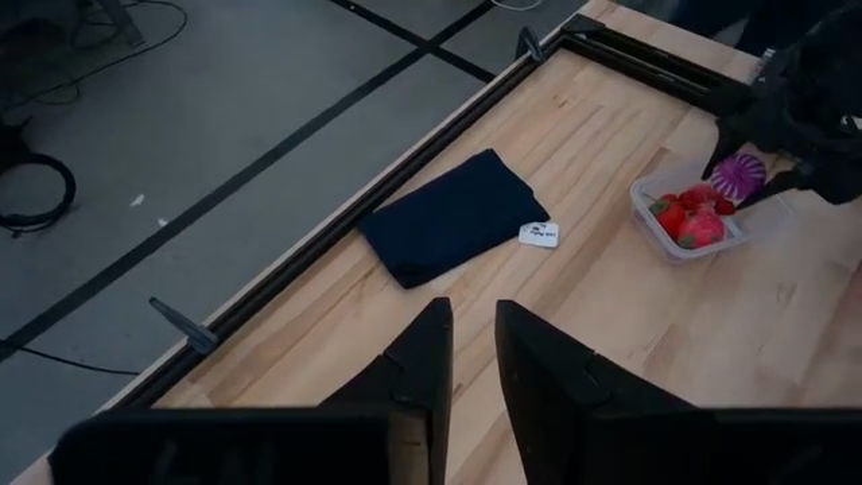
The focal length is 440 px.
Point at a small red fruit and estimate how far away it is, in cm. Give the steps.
Location: (668, 213)
Edges: (656, 202), (680, 226)
Size in the image = sqrt((680 - 656)**2 + (226 - 202)**2) = 34 px
True size ~ 4.3 cm
Depth = focal length * true size / size in the image = 440 * 4.3 / 34 = 55.6 cm
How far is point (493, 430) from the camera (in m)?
0.46
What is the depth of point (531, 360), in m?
0.08
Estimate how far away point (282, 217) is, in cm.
166.2
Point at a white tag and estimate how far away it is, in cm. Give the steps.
Location: (540, 233)
Edges: (519, 235), (558, 235)
Size in the image = 558 - 519 = 39 px
True size ~ 5.2 cm
Depth = focal length * true size / size in the image = 440 * 5.2 / 39 = 58.7 cm
